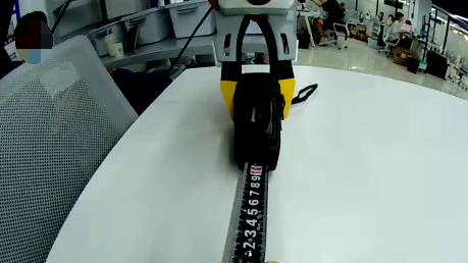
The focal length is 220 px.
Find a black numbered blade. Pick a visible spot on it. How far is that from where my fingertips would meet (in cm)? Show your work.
Where the fingertips would meet: at (254, 261), depth ~ 12.5 cm
Black numbered blade: at (248, 252), depth ~ 12.8 cm
Ahead = object depth - fingertip depth = 12.8 - 12.5 = 0.3 cm
Right of the fingertips ~ -0.4 cm
Down from the fingertips ~ -0.5 cm
Total distance = sqrt(ahead**2 + right**2 + down**2) = sqrt(0.3**2 + (-0.4)**2 + (-0.5)**2) = 0.7 cm
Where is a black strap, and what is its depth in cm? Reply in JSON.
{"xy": [302, 96], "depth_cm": 35.5}
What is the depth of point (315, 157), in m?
0.240
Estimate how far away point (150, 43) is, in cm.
111.7
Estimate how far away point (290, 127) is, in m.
0.284
